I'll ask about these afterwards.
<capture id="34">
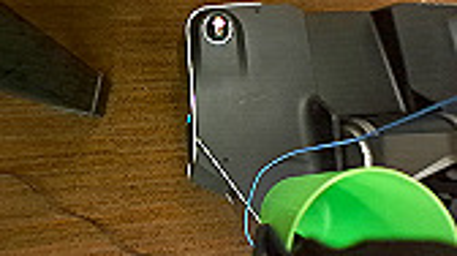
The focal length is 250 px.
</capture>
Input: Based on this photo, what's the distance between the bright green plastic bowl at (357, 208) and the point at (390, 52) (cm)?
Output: 46.9 cm
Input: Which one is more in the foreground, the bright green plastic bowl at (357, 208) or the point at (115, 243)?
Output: the bright green plastic bowl at (357, 208)
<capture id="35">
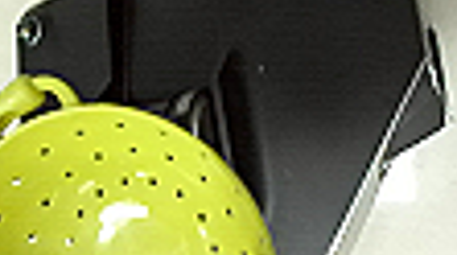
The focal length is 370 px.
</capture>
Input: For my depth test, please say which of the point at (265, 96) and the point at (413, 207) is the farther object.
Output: the point at (413, 207)
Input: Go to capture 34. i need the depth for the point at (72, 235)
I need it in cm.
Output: 65.0 cm
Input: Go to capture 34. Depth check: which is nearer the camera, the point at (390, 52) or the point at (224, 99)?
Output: the point at (224, 99)
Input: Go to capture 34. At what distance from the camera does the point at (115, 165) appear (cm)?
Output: 67.2 cm
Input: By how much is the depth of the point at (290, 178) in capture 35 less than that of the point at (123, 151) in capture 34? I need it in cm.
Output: 25.0 cm
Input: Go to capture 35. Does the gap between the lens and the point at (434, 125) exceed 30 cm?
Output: yes
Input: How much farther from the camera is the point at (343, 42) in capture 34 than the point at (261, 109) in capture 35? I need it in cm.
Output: 7.0 cm
